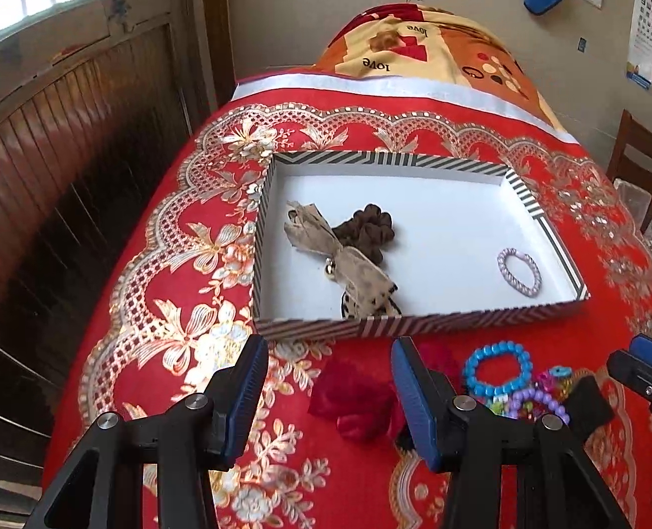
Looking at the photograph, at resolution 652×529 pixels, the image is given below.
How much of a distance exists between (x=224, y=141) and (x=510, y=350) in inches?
18.38

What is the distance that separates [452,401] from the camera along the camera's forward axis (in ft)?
0.25

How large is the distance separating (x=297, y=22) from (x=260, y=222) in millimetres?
682

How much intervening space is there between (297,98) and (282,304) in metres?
0.36

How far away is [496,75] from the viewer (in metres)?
0.51

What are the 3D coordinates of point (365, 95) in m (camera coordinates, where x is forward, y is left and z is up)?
(0.467, -0.067, 0.287)

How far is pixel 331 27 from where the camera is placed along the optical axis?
2.072 feet

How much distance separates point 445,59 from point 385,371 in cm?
60.0

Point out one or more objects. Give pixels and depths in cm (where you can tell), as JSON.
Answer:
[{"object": "leopard ribbon bow", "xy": [338, 264], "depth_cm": 25.9}, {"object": "blue bead bracelet", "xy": [498, 374]}, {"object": "red bow", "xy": [358, 399], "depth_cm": 19.4}, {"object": "wooden slatted wall", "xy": [31, 169]}, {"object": "striped shallow box", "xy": [413, 327], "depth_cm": 23.1}, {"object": "patterned blanket", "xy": [423, 58], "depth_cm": 49.0}]

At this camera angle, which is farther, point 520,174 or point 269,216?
point 520,174

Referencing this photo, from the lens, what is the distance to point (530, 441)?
60mm

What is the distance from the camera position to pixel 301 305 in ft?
0.86

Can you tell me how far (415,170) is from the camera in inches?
14.91

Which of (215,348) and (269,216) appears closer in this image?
(215,348)

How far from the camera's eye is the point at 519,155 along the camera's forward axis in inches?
17.46

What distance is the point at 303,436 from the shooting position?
0.649 feet

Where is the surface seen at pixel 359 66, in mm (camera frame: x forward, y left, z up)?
(482, -61, 363)

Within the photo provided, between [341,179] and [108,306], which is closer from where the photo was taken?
[108,306]
